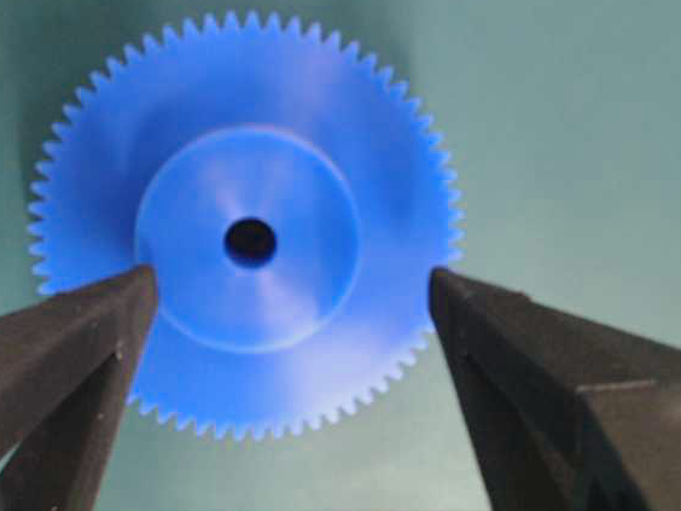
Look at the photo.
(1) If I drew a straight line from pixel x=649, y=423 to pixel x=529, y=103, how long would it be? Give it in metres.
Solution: approximately 0.113 m
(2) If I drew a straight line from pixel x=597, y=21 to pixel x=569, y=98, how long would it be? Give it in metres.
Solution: approximately 0.019 m
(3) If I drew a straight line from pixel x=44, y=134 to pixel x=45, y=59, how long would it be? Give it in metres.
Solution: approximately 0.018 m
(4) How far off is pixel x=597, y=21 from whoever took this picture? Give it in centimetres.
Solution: approximately 18.5 cm
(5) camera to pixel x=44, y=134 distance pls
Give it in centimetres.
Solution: approximately 18.1 cm
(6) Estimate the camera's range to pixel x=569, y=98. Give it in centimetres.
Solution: approximately 18.9 cm
